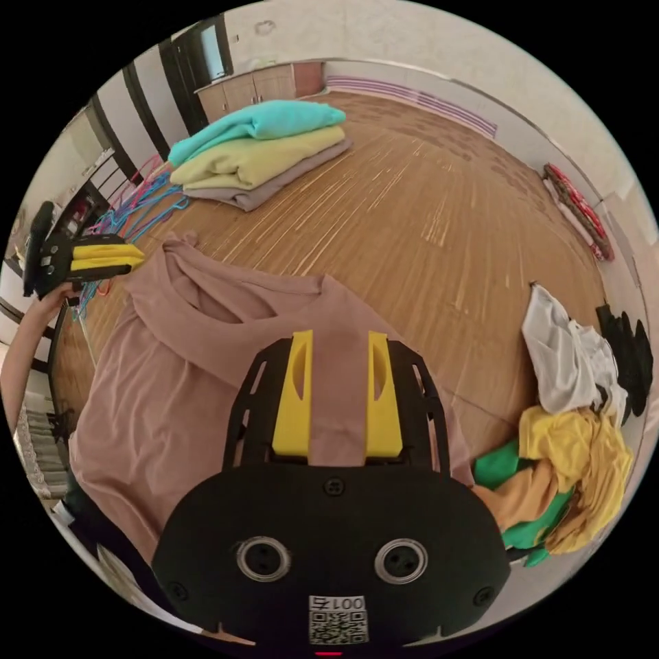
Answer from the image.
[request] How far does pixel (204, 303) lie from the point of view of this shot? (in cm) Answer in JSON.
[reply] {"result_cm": 22.2}
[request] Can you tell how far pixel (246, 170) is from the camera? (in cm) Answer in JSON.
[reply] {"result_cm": 20.1}
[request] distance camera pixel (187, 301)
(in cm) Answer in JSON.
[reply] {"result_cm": 21.9}
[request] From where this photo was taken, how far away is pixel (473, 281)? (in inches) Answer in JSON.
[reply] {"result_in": 9.6}
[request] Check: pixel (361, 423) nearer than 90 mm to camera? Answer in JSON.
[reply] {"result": false}
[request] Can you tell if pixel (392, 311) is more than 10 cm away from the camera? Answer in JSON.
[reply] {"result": true}
